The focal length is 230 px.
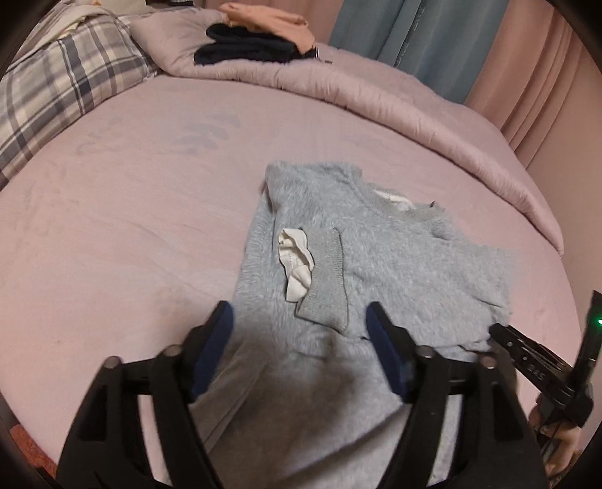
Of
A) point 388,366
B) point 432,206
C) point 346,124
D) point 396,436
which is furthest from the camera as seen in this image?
point 346,124

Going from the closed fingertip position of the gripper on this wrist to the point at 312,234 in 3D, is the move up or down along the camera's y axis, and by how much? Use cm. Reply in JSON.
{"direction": "up", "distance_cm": 4.6}

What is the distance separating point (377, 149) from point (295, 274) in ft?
1.046

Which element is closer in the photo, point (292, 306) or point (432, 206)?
point (292, 306)

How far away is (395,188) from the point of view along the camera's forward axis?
32.1 centimetres

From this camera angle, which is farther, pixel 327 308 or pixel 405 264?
pixel 405 264

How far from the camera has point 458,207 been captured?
13.83 inches

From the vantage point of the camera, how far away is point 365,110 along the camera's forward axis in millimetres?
454

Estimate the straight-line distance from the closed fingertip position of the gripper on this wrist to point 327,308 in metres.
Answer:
0.058

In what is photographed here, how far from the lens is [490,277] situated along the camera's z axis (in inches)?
9.01

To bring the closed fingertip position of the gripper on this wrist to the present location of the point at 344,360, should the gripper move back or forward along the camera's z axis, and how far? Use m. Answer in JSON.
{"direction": "forward", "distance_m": 0.030}

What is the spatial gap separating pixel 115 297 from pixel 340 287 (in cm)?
19.8

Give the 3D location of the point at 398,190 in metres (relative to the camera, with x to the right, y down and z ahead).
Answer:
(0.146, -0.087, 0.322)

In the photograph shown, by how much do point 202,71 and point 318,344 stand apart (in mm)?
652

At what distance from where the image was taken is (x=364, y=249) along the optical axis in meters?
0.230

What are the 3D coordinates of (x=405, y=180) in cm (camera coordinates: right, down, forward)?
(17.3, -11.2, 34.8)

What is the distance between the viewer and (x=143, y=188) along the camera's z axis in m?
0.217

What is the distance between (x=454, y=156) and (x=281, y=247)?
0.520 m

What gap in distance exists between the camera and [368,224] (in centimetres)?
25.5

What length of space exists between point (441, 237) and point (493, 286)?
4.07 inches

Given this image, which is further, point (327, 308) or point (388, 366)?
point (327, 308)

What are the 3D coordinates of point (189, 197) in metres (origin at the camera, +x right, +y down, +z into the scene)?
(-0.120, -0.054, 0.225)

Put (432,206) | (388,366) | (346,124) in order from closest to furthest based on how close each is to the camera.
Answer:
(388,366) → (432,206) → (346,124)

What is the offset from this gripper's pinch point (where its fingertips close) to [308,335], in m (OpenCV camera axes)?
(0.006, 0.032, 0.036)

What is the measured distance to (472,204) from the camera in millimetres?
383

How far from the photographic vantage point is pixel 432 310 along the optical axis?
0.205m

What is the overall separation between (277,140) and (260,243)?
19.7 cm
